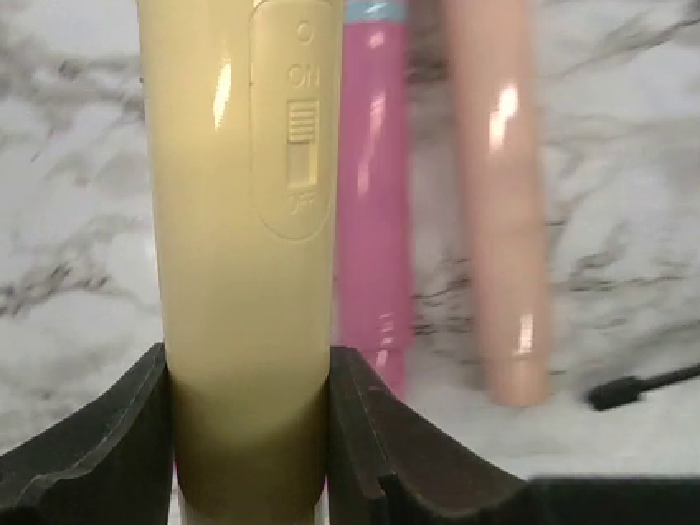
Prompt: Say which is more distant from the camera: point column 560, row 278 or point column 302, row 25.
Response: Point column 560, row 278

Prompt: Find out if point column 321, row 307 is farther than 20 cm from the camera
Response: No

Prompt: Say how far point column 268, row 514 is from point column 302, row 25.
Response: 8.6 cm

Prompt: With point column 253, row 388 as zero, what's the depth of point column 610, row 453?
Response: 18.3 cm

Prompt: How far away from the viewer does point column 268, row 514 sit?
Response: 11.9 cm

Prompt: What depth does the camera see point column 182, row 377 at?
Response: 11.3 cm

